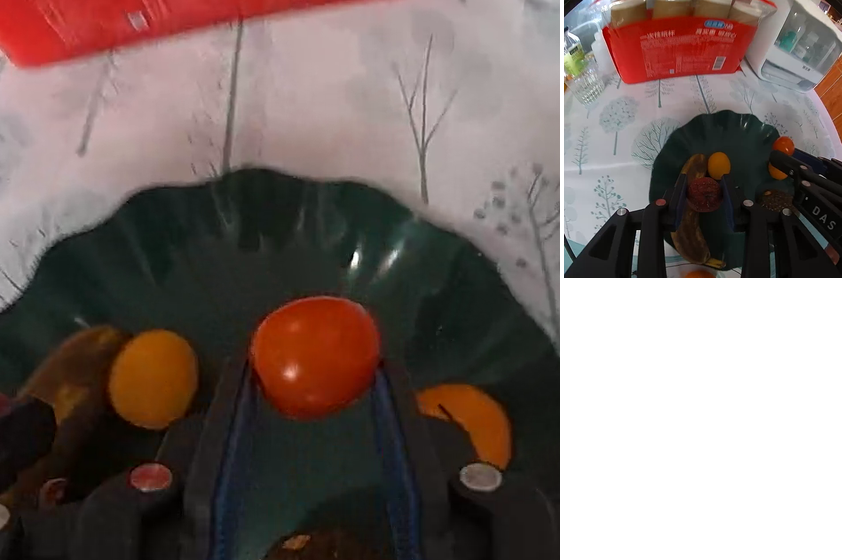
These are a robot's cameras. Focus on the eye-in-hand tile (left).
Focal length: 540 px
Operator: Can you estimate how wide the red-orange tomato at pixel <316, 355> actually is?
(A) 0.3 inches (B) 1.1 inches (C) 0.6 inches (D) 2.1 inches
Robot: B
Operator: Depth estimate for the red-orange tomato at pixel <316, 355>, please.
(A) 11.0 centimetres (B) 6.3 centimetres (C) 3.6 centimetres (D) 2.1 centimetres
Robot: A
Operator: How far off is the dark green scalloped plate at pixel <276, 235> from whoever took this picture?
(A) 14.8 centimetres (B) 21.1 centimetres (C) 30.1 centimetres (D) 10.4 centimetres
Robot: B
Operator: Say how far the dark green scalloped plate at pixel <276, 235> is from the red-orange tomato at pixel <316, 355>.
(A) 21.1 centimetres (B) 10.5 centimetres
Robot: B
